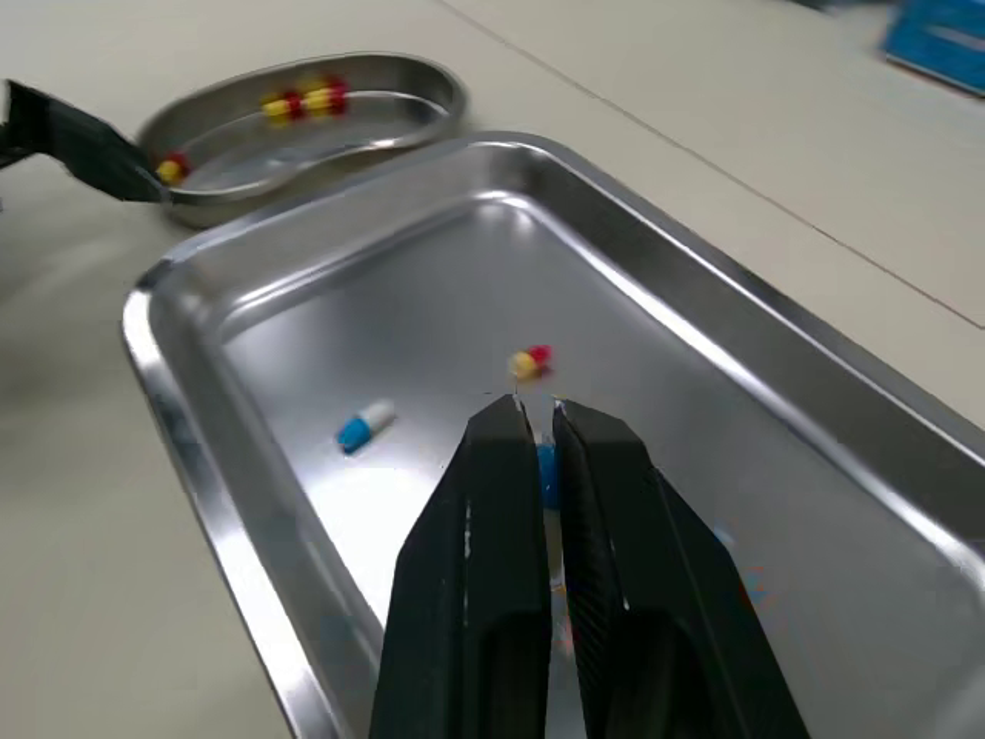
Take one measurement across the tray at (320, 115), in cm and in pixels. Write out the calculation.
Actual size ~ 15.5 cm
Endpoints: (183, 166), (445, 70)
Size in pixels = sqrt((445 - 183)**2 + (166 - 70)**2) = 279 px
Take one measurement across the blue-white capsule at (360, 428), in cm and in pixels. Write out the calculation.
Actual size ~ 2.5 cm
Endpoints: (340, 445), (392, 403)
Size in pixels = sqrt((392 - 340)**2 + (445 - 403)**2) = 67 px
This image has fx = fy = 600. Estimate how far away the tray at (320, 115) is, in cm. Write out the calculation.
Depth = focal length * actual size / size in pixels = 600 * 15.5 / 279 = 33.3 cm
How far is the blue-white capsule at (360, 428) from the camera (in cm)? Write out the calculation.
Depth = focal length * actual size / size in pixels = 600 * 2.5 / 67 = 22.4 cm
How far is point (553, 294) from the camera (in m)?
0.266
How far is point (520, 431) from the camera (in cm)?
8.1
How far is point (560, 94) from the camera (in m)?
0.373
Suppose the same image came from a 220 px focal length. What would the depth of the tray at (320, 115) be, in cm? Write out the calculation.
Depth = focal length * actual size / size in pixels = 220 * 15.5 / 279 = 12.2 cm
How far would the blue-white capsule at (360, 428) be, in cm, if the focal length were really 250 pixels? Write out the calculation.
Depth = focal length * actual size / size in pixels = 250 * 2.5 / 67 = 9.3 cm
